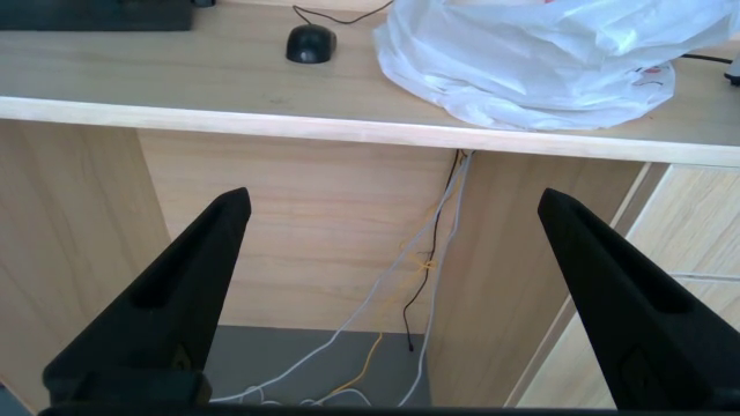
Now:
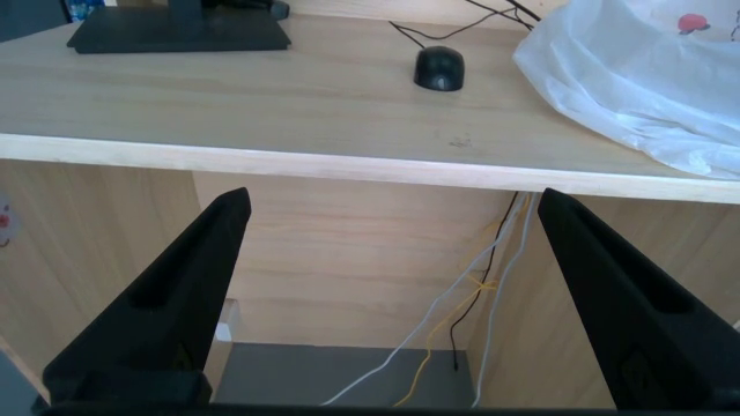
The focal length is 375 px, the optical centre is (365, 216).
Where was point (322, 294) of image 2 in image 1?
[277, 274]
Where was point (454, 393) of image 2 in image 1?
[405, 373]
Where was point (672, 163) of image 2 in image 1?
[457, 115]
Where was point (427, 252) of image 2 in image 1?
[373, 234]
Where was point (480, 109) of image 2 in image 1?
[320, 75]
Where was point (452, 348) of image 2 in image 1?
[406, 330]
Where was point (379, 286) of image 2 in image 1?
[331, 266]
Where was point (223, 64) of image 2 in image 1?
[116, 40]
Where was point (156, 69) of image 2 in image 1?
[49, 42]
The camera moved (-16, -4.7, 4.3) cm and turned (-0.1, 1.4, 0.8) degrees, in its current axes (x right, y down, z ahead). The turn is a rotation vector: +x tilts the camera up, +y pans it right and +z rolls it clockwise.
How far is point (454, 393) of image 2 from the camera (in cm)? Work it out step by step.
Same point in image 1: (405, 373)
Lens distortion: small
Without the rotation = (405, 373) rotated by (0.1, -1.4, -0.8) degrees = (398, 371)
Disparity in x = 398 − 454 = -56 px
Pixels from centre = 398 − 365 = 33 px
Depth = (focal length × move right − pixels from centre × move ahead) ÷ disparity = (375 × (-16) − 33 × 4.3) ÷ (-56) = (-6000 − 141.9) ÷ (-56) = -6141.9 ÷ (-56) = 109.7 cm
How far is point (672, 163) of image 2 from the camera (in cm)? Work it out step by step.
Same point in image 1: (457, 115)
Lens distortion: small
Without the rotation = (457, 115) rotated by (0.1, -1.4, -0.8) degrees = (446, 114)
Disparity in x = 446 − 672 = -226 px
Pixels from centre = 446 − 365 = 81 px
Depth = (focal length × move right − pixels from centre × move ahead) ÷ disparity = (375 × (-16) − 81 × 4.3) ÷ (-226) = (-6000 − 348.3) ÷ (-226) = -6348.3 ÷ (-226) = 28.1 cm
